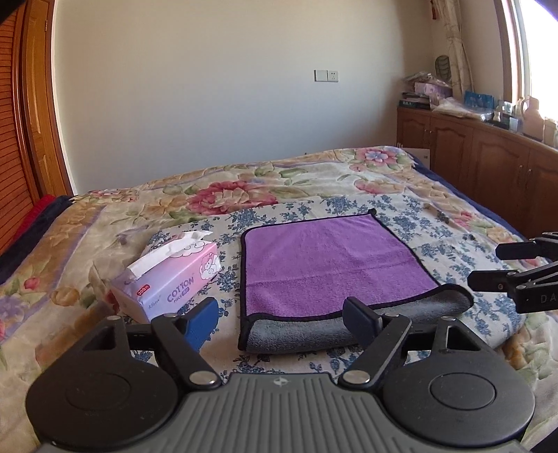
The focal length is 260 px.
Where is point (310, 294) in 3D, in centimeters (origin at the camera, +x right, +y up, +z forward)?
(3.9, -7.2, 34.5)

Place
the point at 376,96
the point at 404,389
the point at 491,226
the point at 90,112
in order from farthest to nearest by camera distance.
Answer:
the point at 376,96 → the point at 90,112 → the point at 491,226 → the point at 404,389

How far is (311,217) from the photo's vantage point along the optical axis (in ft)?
1.855

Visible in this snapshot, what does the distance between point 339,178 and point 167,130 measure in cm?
122.9

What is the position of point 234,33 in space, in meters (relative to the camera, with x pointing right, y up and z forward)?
(-0.295, 1.301, 1.219)

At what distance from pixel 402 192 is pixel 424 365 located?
75.0cm

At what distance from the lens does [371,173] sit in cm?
87.1

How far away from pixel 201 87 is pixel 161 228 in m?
1.231

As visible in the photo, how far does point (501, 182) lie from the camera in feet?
3.066

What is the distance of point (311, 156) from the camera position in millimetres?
986

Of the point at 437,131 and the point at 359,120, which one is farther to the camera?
the point at 359,120

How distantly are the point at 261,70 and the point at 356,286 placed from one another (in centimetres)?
156.0

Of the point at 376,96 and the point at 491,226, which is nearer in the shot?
the point at 491,226

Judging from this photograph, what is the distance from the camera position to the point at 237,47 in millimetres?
1275

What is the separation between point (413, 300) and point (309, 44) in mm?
1722

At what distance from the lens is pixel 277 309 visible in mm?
320

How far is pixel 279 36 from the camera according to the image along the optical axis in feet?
4.205

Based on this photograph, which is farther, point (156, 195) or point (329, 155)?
point (329, 155)

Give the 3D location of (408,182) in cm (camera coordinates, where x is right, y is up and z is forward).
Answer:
(43.3, 20.2, 79.5)

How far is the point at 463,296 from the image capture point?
0.273 metres

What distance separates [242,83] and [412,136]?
122.4 cm

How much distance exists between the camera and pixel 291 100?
1.526m

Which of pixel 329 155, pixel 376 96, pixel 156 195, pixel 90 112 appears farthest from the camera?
pixel 376 96
